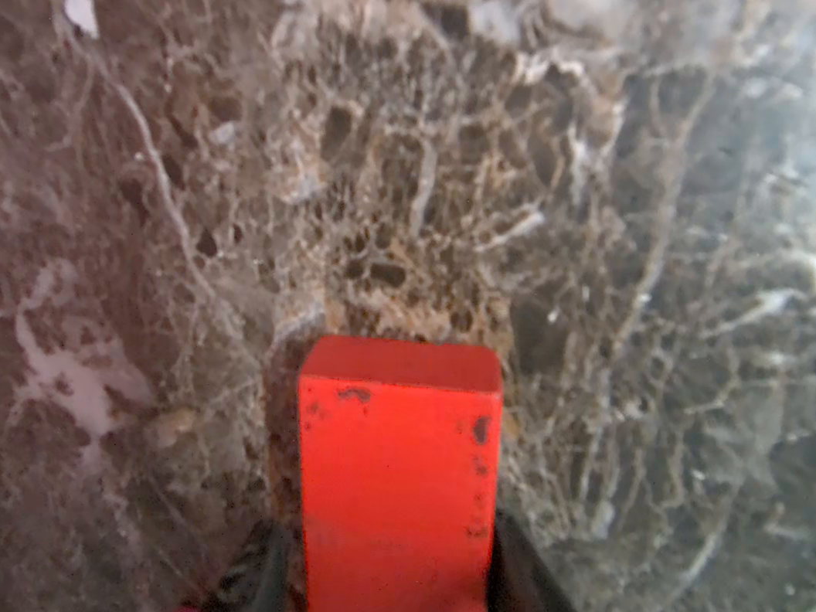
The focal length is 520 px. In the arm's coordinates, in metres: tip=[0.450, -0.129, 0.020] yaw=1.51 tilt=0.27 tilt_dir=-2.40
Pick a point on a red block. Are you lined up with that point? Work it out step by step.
Red block: at (399, 508)
Where the gripper would land: (382, 545)
Error right in the picture ≈ 0.005 m
Error up in the picture ≈ 0.018 m
Picture right, in the arm's axes = (cos(yaw), sin(yaw)) = (cos(1.51), sin(1.51)) = (0.061, 0.998)
Picture up, in the arm's axes = (-sin(yaw), cos(yaw)) = (-0.998, 0.061)
Move = error right × picture right + error up × picture up = 0.005 × (0.061, 0.998) + 0.018 × (-0.998, 0.061) = (-0.018, 0.006) m
Target = tip + move = (0.450, -0.129) + (-0.018, 0.006) = (0.432, -0.123) m
Length of the move = √((-0.018)² + 0.006²) = 0.019 m
Lined up (within 0.02 m)? 0.019 < 0.02, so yes
